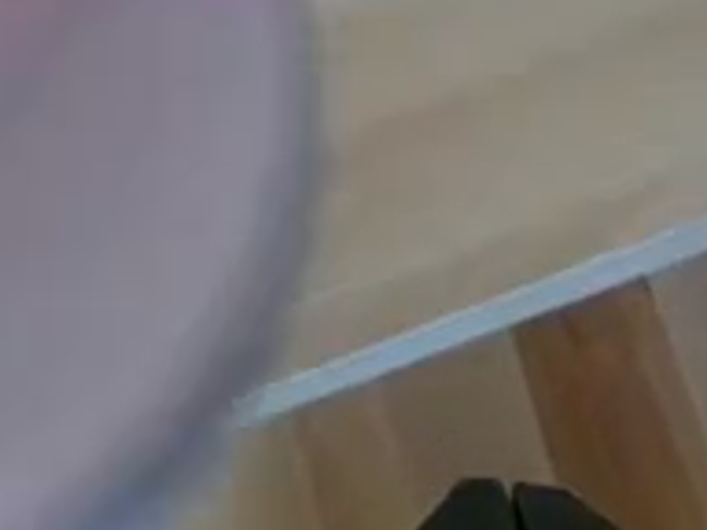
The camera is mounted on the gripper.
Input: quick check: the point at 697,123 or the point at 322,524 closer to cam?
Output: the point at 697,123
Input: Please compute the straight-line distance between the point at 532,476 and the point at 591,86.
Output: 16.3 centimeters
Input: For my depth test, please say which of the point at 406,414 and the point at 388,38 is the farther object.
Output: the point at 406,414
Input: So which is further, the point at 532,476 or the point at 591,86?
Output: the point at 532,476
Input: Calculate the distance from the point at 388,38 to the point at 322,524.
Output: 18.0 centimeters
